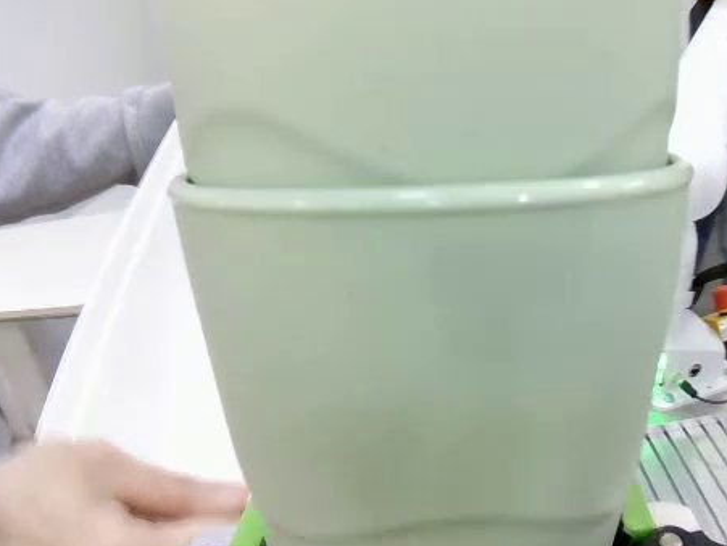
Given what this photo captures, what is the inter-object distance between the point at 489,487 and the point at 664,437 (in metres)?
0.771

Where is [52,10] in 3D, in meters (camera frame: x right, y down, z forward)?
(-1.278, -1.080, 1.990)

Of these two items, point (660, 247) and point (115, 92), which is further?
point (115, 92)

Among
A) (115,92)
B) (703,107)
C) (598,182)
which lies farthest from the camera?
(115,92)

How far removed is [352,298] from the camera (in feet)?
0.210

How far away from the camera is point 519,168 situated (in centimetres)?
6.0

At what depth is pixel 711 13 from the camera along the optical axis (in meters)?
0.572

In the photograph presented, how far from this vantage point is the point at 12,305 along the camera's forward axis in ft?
3.355

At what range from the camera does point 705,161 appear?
0.571 metres

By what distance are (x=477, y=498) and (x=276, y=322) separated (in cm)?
3.6

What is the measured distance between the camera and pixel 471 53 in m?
0.056

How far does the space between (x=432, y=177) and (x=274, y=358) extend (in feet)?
0.096

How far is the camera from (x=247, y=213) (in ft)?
0.209

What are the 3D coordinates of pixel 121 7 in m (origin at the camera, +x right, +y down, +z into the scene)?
(-1.248, -1.369, 2.617)

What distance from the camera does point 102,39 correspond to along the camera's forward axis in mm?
2432

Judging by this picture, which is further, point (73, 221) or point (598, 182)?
point (73, 221)

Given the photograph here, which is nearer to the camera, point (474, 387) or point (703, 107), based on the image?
point (474, 387)

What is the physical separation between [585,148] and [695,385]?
0.852 meters

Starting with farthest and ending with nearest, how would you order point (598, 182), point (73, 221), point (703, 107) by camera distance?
point (73, 221) → point (703, 107) → point (598, 182)

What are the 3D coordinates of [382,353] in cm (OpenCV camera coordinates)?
(0.2, 0.9, 6.6)

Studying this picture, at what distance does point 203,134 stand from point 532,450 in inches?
2.26

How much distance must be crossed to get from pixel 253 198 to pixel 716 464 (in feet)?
2.569

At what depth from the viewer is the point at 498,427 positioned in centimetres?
7.0
